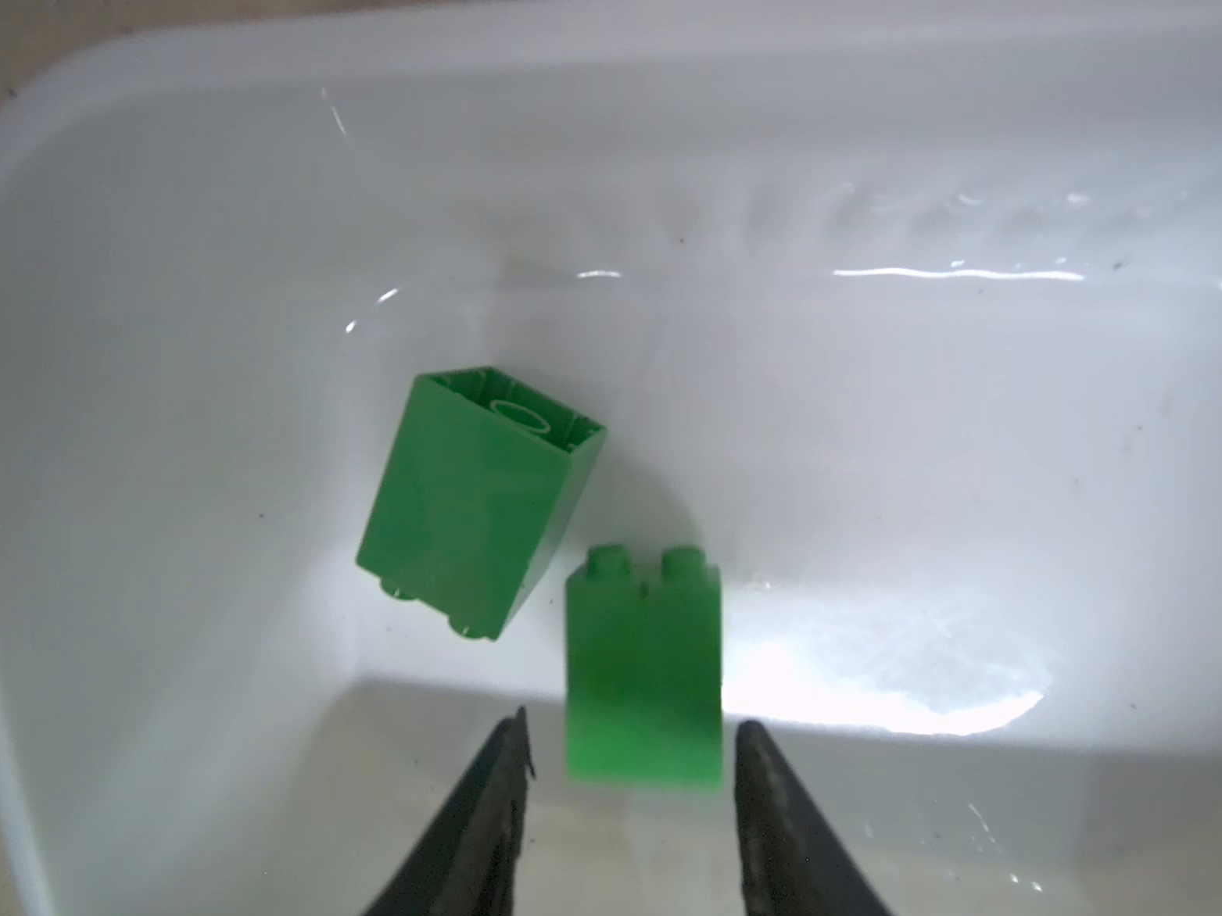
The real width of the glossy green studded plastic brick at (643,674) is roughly 3.4 centimetres.
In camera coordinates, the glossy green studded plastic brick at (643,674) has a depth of 11.4 centimetres.
